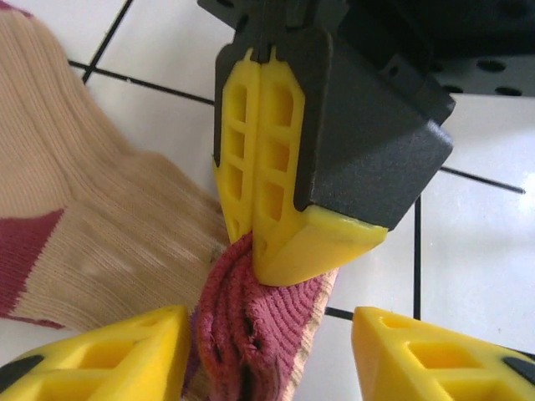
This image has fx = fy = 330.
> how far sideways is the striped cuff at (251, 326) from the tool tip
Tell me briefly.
Roughly 0.5 cm to the left.
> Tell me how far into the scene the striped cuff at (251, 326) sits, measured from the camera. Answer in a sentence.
The camera is 8.9 cm from the striped cuff at (251, 326).
